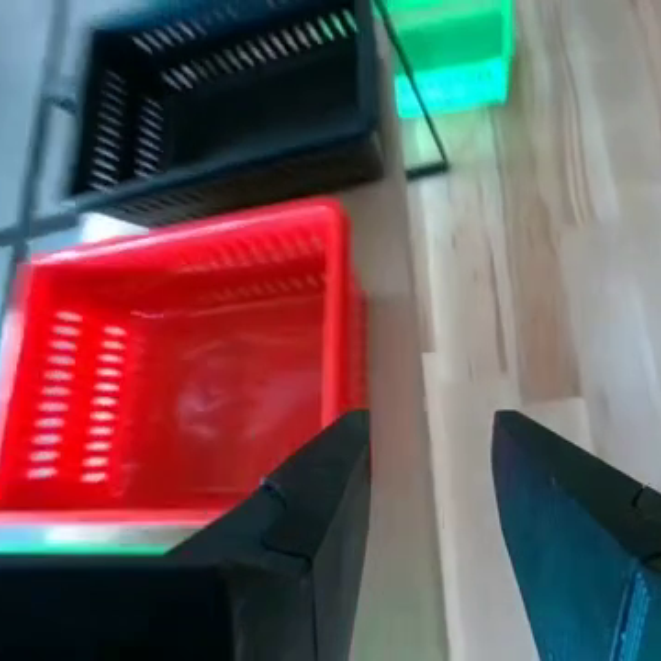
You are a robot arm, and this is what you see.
Input: What's the z-distance of the red basket at <186, 364> from the camera, in millimeters? Return JSON.
Output: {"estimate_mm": 298}
Input: In this picture, how far from the camera is the green basket at <454, 33>, in millimeters? Return JSON.
Output: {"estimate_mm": 449}
Input: For the green basket at <454, 33>, what's the left/right correction for the gripper, in millimeters? Return JSON. Use signs: + is left.
Output: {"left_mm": -39}
Input: You're trying to reach the black basket at <202, 144>. Move left or right? Return JSON.
Output: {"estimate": "left"}
Input: Along the tool's pointing axis, how far past the tip is the black basket at <202, 144>, in millimeters? Return JSON.
Output: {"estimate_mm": 255}
Input: How far do the fingertips need to slide left or right to match up with the red basket at <186, 364>, in millimeters? Return JSON. Use signs: + is left.
Output: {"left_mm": 112}
